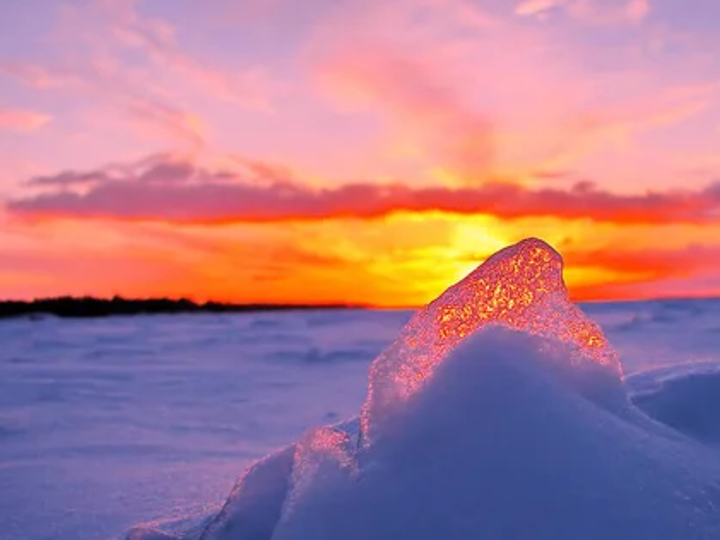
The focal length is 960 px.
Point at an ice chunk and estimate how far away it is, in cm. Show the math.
Location: (478, 306)
Opposite edges: (368, 378), (563, 286)
Span in pixels = sqrt((563 - 368)^2 + (378 - 286)^2) = 216 px
Physical span: about 18.0 cm
Distance from the camera = focal length * physical span / span in pixels = 960 * 18.0 / 216 = 80.0 cm
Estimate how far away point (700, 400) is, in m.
0.854
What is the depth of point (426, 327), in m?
0.801
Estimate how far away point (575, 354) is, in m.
0.766
